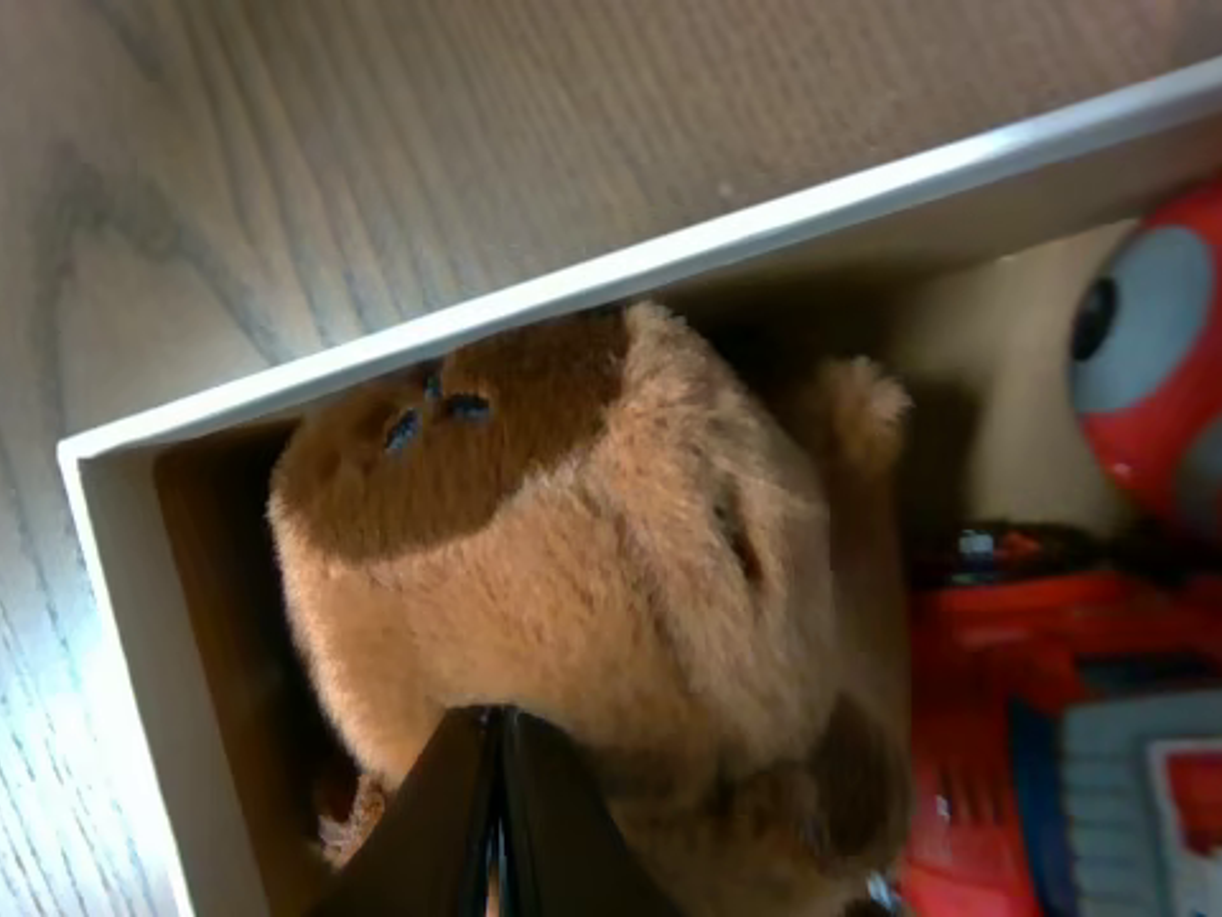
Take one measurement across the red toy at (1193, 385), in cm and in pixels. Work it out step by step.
Real size ≈ 4.8 cm
Opposite edges: (1193, 192), (1193, 533)
Size in the image = 533 - 192 = 341 px
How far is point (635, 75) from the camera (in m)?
0.174
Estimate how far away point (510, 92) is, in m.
0.179
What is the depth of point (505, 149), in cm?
17.9
